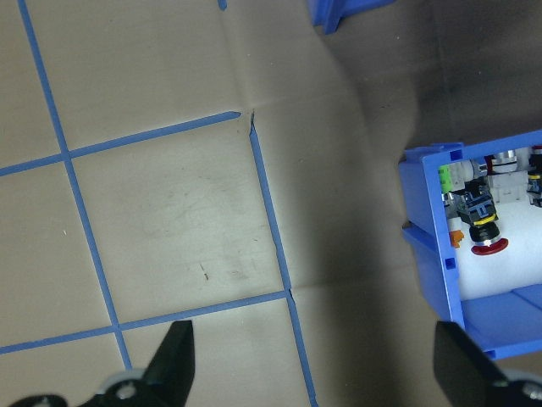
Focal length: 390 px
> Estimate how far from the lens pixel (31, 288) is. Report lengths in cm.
approximately 52.6 centimetres
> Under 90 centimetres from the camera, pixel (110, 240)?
yes
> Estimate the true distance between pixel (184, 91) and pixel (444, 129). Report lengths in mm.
approximately 318 millimetres
